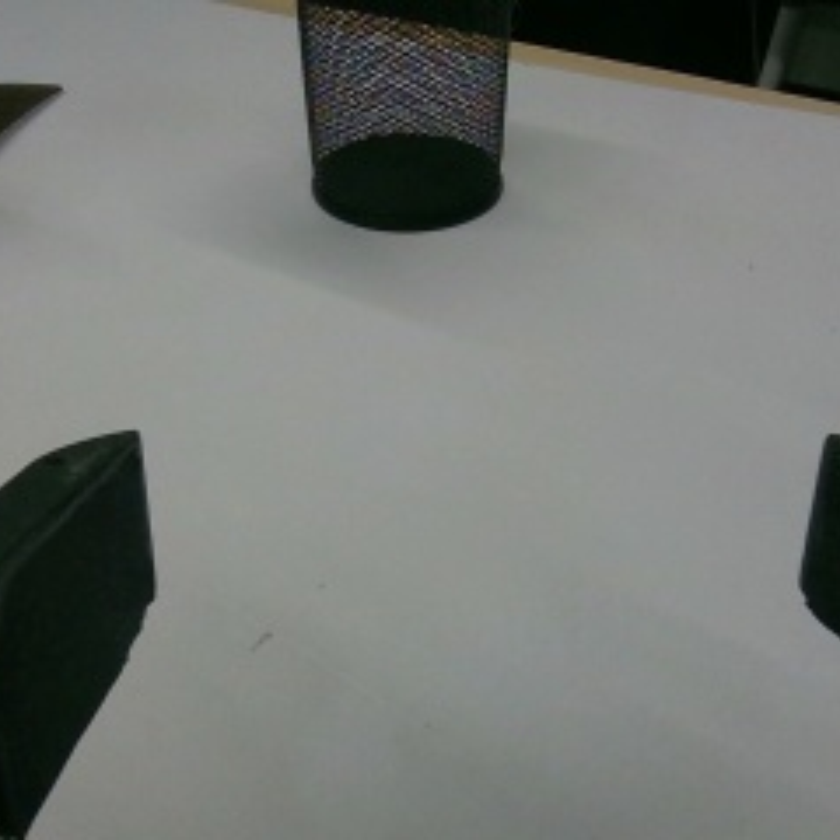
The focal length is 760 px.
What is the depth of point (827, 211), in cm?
31.5
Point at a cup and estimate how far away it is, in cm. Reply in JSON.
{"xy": [400, 57], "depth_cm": 26.1}
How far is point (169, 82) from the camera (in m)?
0.43
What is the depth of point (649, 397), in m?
0.23
